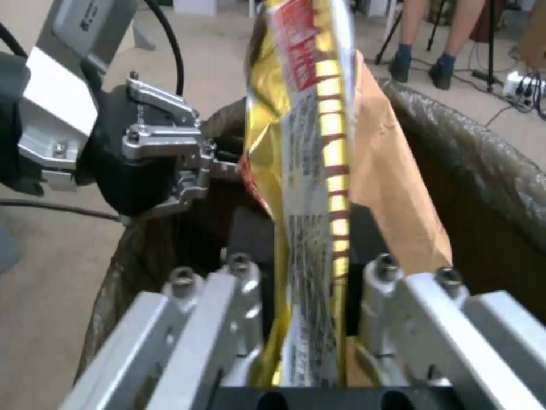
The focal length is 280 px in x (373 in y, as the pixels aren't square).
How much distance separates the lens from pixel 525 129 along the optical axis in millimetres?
1373

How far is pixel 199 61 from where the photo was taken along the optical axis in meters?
1.684

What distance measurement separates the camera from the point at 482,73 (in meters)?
1.807

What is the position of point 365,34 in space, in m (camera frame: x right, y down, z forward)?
(0.765, -1.068, 2.333)

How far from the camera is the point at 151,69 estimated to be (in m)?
1.546

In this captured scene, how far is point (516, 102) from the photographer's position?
158.4 centimetres

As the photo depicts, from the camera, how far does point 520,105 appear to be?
5.122 feet

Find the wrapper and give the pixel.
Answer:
(307,171)

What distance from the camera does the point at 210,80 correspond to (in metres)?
1.518

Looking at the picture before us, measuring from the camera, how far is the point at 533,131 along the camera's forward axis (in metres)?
1.368

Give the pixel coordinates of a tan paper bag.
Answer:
(393,199)

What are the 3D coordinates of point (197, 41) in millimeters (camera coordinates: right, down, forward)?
(-534, -845, 1930)
